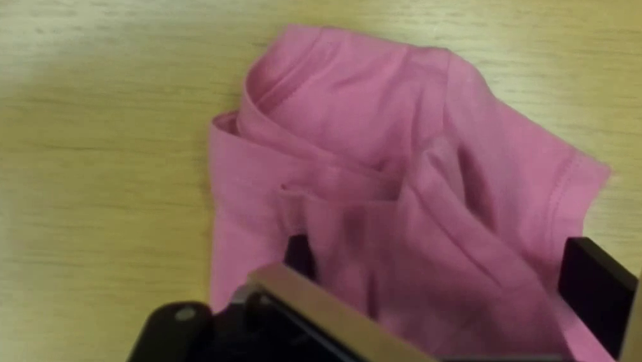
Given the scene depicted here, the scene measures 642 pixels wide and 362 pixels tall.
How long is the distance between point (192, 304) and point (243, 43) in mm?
119

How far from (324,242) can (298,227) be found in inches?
0.51

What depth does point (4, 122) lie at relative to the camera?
7.53 inches

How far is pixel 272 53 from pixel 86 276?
0.372ft

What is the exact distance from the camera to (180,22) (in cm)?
19.3

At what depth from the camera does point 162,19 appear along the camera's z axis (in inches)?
7.61

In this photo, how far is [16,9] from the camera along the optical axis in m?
0.19

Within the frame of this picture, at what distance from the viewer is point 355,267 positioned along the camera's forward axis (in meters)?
0.16

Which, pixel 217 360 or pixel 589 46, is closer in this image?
pixel 217 360

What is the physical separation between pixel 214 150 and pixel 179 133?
0.084 ft

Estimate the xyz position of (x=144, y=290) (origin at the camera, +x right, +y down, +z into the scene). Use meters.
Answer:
(-0.069, 0.043, 0.189)

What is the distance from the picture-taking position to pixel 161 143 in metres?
0.19

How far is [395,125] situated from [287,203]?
5.0cm

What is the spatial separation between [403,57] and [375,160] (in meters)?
0.04

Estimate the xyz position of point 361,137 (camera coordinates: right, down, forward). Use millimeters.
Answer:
(15, -16, 175)

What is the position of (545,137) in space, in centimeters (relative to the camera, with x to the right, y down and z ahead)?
(9.0, -1.8, 18.2)

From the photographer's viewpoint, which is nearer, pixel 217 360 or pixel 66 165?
pixel 217 360

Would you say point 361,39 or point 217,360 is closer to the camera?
point 217,360

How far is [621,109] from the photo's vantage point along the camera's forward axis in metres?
0.19

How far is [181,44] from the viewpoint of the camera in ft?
0.63

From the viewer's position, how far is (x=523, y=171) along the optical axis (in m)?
0.18
